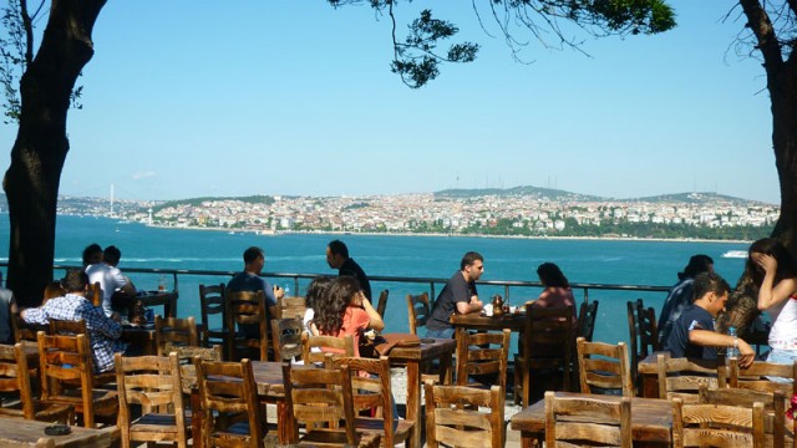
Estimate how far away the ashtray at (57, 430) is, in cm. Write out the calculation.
Endpoints: (44, 429), (71, 430)
Physical span ≈ 12.4 cm
Span in the image = √((71 − 44)² + (430 − 429)²) = 27 px
Focal length ≈ 1050 px
Distance = focal length × physical span / span in the image = 1050 × 12.4 / 27 = 482.2 cm
